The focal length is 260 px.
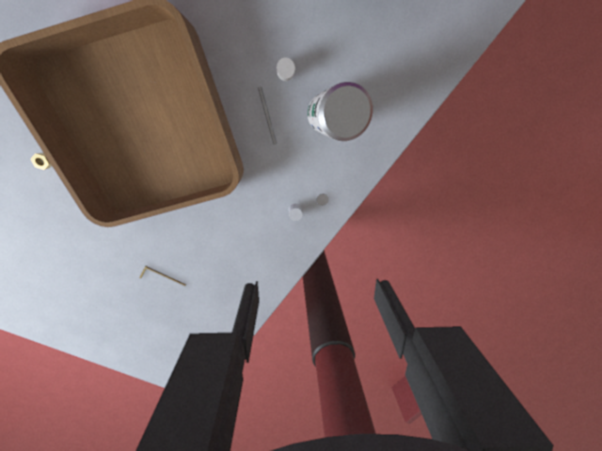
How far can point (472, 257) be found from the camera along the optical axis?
145.7 centimetres

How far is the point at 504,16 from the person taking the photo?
1.119 ft

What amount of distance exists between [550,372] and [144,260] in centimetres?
269.7

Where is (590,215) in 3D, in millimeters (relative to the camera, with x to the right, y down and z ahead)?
(1539, -53, 1399)

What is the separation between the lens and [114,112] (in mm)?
353

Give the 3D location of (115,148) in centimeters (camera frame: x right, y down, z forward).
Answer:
(-26.2, -10.8, 37.1)

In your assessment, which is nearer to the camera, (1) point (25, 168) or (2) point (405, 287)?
(1) point (25, 168)

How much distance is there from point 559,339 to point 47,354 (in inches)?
126.55

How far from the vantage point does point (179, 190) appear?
40.0 cm

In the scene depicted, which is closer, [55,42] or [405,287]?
[55,42]

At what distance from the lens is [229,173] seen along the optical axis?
394 millimetres

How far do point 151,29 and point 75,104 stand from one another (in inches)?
5.62

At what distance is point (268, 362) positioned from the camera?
1.670 meters

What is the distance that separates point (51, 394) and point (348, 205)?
233.9 cm

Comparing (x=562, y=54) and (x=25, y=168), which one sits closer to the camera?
(x=25, y=168)

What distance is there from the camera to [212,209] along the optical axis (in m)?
0.418

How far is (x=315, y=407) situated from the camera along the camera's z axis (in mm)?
1871
